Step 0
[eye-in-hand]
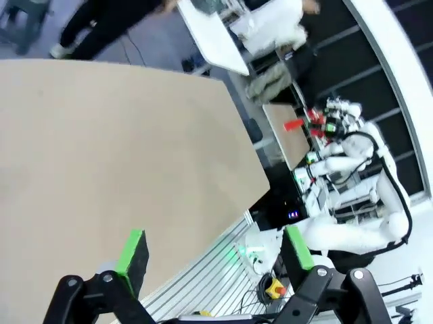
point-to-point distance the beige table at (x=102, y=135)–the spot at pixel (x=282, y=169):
191 cm
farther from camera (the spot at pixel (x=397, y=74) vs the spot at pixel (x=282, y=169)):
the spot at pixel (x=397, y=74)
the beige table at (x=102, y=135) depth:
53 cm
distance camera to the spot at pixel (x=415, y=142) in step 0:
358 cm
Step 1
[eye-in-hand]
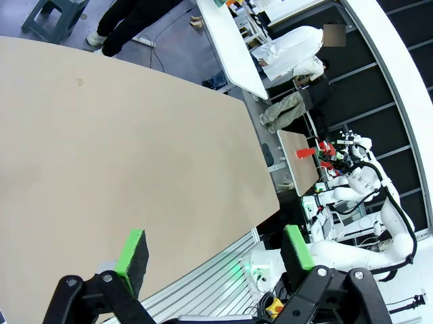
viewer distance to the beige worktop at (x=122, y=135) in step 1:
54 cm
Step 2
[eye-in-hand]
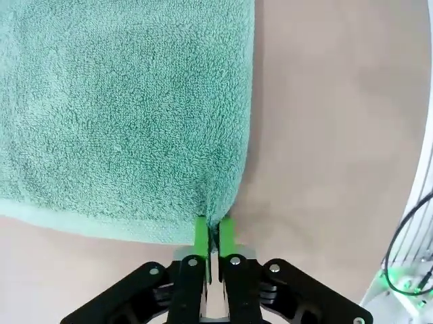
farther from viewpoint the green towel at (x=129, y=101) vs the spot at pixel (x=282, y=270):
the green towel at (x=129, y=101)
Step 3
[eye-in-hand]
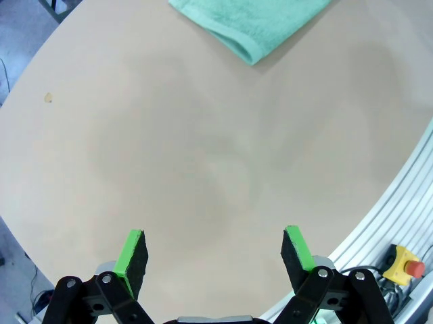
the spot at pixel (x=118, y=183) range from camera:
33 cm
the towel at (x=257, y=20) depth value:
31 cm
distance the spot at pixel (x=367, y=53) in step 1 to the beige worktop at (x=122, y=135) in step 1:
509 cm
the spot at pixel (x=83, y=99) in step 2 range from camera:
13 cm
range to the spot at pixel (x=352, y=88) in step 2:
13 cm
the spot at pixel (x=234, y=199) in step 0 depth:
89 cm
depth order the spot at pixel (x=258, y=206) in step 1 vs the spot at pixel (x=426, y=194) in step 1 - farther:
the spot at pixel (x=426, y=194) in step 1
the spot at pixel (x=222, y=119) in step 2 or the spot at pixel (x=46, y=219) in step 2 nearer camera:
the spot at pixel (x=222, y=119) in step 2
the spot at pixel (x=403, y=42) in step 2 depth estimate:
11 cm
